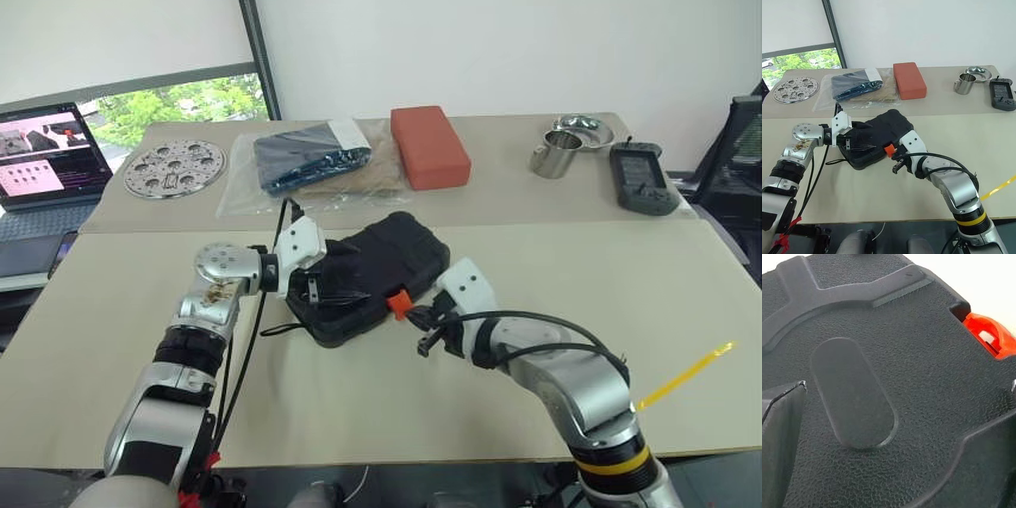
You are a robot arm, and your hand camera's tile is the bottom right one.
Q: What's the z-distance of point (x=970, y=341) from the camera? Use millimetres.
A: Close to 127mm.
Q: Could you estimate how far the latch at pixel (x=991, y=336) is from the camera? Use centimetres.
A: Its depth is about 13.0cm.
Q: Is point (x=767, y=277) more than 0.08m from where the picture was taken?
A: yes
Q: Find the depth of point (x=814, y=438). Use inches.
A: Approximately 4.4in.
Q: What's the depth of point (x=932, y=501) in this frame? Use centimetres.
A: I'd say 9.2cm.
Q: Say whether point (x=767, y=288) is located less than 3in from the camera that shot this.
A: no
